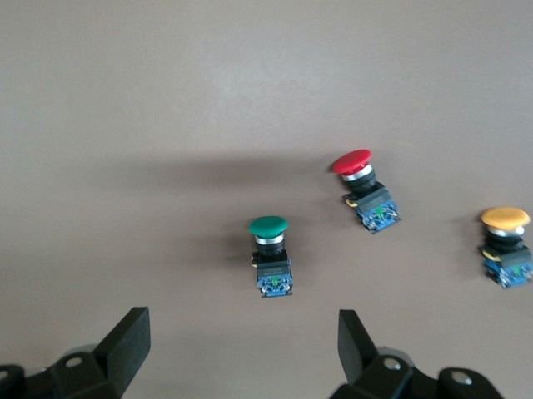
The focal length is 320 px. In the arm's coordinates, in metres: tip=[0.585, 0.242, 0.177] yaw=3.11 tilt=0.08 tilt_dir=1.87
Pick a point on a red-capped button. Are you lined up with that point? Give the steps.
Red-capped button: pixel (352, 162)
Going straight down, the gripper lands at: (251, 229)
Offset right in the image ≈ 0.096 m
Offset up in the image ≈ 0.066 m
Image right, in the arm's axes = (cos(yaw), sin(yaw)) = (cos(3.11), sin(3.11)) = (-1.000, 0.032)
Image up, in the arm's axes = (-sin(yaw), cos(yaw)) = (-0.032, -1.000)
Move = offset right × image right + offset up × image up = 0.096 × (-1.000, 0.032) + 0.066 × (-0.032, -1.000) = (-0.098, -0.063) m
New position = tip + move = (0.585, 0.242) + (-0.098, -0.063) = (0.487, 0.179) m
Distance to move = √((-0.098)² + (-0.063)²) = 0.117 m
Lined up (within 0.02 m)? 0.117 ≥ 0.02, so no
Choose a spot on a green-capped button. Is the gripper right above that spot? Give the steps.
Green-capped button: pixel (267, 228)
Going straight down, the gripper lands at: (251, 229)
Offset right in the image ≈ 0.016 m
Offset up in the image ≈ 0.002 m
Image right, in the arm's axes = (cos(yaw), sin(yaw)) = (cos(3.11), sin(3.11)) = (-1.000, 0.032)
Image up, in the arm's axes = (-sin(yaw), cos(yaw)) = (-0.032, -1.000)
Move = offset right × image right + offset up × image up = 0.016 × (-1.000, 0.032) + 0.002 × (-0.032, -1.000) = (-0.016, -0.001) m
New position = tip + move = (0.585, 0.242) + (-0.016, -0.001) = (0.569, 0.241) m
Distance to move = √((-0.016)² + (-0.001)²) = 0.016 m
Lined up (within 0.02 m)? 0.016 < 0.02, so yes
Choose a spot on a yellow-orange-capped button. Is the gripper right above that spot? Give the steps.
Yellow-orange-capped button: pixel (502, 218)
Going straight down, the gripper lands at: (251, 229)
Offset right in the image ≈ 0.257 m
Offset up in the image ≈ 0.006 m
Image right, in the arm's axes = (cos(yaw), sin(yaw)) = (cos(3.11), sin(3.11)) = (-1.000, 0.032)
Image up, in the arm's axes = (-sin(yaw), cos(yaw)) = (-0.032, -1.000)
Move = offset right × image right + offset up × image up = 0.257 × (-1.000, 0.032) + 0.006 × (-0.032, -1.000) = (-0.257, 0.002) m
New position = tip + move = (0.585, 0.242) + (-0.257, 0.002) = (0.328, 0.244) m
Distance to move = √((-0.257)² + 0.002²) = 0.257 m
Lined up (within 0.02 m)? 0.257 ≥ 0.02, so no
